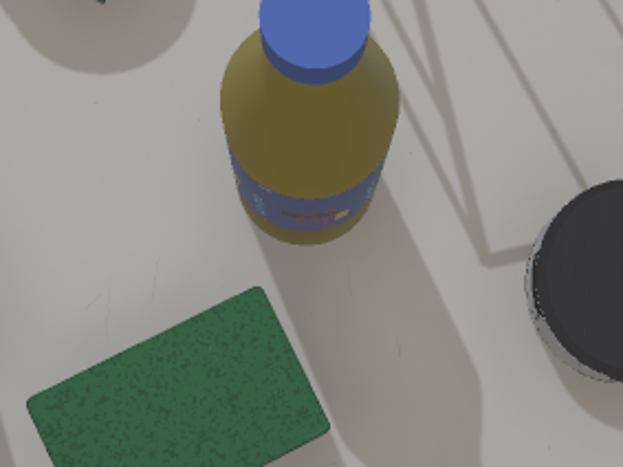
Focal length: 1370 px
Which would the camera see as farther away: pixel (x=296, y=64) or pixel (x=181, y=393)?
pixel (x=181, y=393)
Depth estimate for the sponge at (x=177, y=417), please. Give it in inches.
21
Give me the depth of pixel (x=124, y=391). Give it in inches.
22
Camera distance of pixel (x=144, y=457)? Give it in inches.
21
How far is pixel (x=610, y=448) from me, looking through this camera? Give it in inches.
23
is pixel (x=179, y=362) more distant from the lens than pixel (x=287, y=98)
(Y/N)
Y.
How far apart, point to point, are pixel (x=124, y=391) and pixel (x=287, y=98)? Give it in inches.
7
